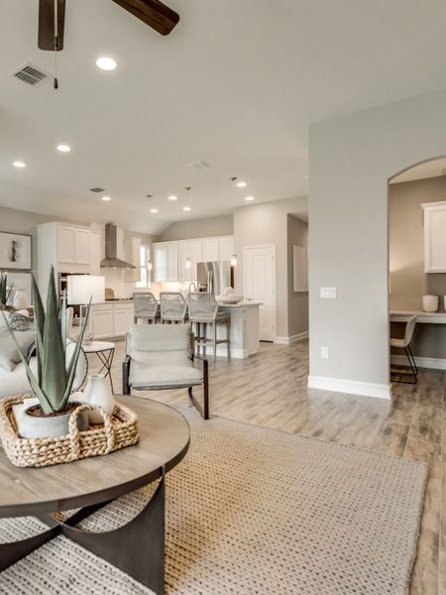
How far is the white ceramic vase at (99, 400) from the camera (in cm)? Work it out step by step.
Opposite edges: (89, 376), (102, 421)
Actual size ≈ 19.2 cm
Size in pixels = √((102 - 89)² + (421 - 376)²) = 47 px
Focal length ≈ 370 px
Distance from the camera = focal length · actual size / size in pixels = 370 · 19.2 / 47 = 151.1 cm
